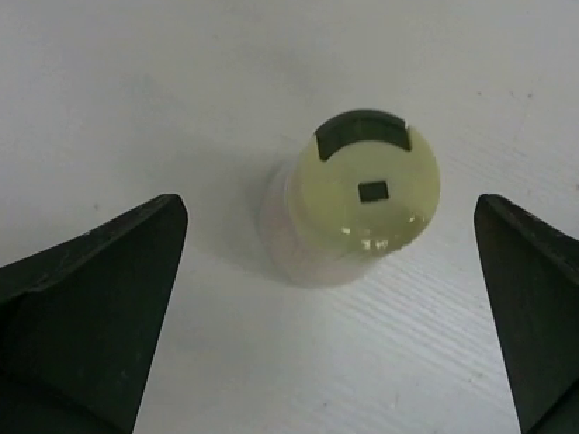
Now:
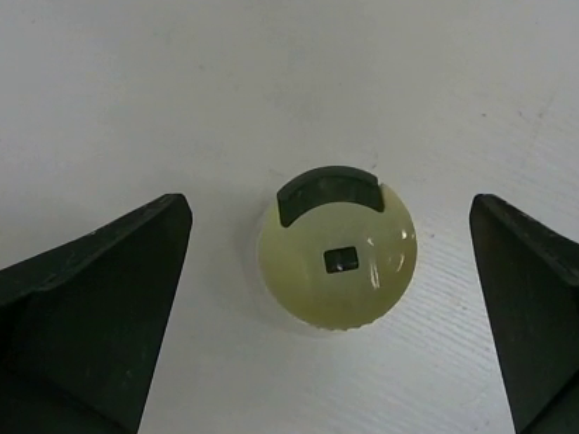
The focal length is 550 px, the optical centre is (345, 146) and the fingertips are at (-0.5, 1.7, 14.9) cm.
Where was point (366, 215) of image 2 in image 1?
[395, 153]
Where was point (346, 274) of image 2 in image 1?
[378, 204]
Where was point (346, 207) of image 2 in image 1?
[378, 146]
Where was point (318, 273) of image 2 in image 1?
[352, 203]
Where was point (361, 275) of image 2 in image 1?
[391, 206]
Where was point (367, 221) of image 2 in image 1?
[396, 158]
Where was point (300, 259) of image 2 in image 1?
[336, 189]
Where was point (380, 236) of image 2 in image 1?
[407, 172]
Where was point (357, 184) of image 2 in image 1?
[386, 126]
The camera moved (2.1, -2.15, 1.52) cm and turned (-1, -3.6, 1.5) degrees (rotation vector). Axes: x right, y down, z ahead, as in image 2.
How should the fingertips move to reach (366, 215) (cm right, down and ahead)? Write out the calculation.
Match in image 1: (395, 153)
Lens distortion: small
Corrected for the turn = (395, 153) rotated by (1, 3.6, -1.5) degrees = (430, 142)
Disparity in y = 142 - 215 = -73 px
Pixels from centre = 142 - 146 = -4 px
Depth = (focal length × move down - pixels from centre × move ahead) / disparity = (550 × (-2.15) - (-4) × 1.52) / (-73) = (-1182.5 - (-6.08)) / (-73) = -1176.42 / (-73) = 16.1 cm
Right of the camera = (x - centre x) × depth / focal length = (366 - 345) × 16.1 / 550 = 0.6 cm
Down from the camera = (y - centre y) × depth / focal length = (215 - 146) × 16.1 / 550 = 2.0 cm
Offset = (right, down, depth) - fingertips = (0.6, 2.0, 16.1) - (-0.5, 1.7, 14.9) = (1.1, 0.3, 1.2) cm
Between the fingers? maybe
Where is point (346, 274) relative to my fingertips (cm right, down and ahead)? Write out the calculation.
Match in image 1: (378, 204)
Lens distortion: small
Corrected for the turn = (378, 204) rotated by (1, 3.6, -1.5) degrees = (414, 193)
Disparity in y = 193 - 274 = -81 px
Pixels from centre = 193 - 146 = 47 px
Depth = (focal length × move down - pixels from centre × move ahead) / disparity = (550 × (-2.15) - 47 × 1.52) / (-81) = (-1182.5 - 71.44) / (-81) = -1253.94 / (-81) = 15.5 cm
Right of the camera = (x - centre x) × depth / focal length = (346 - 345) × 15.5 / 550 = 0.0 cm
Down from the camera = (y - centre y) × depth / focal length = (274 - 146) × 15.5 / 550 = 3.6 cm
Offset = (right, down, depth) - fingertips = (0.0, 3.6, 15.5) - (-0.5, 1.7, 14.9) = (0.5, 1.9, 0.6) cm
Between the fingers? maybe
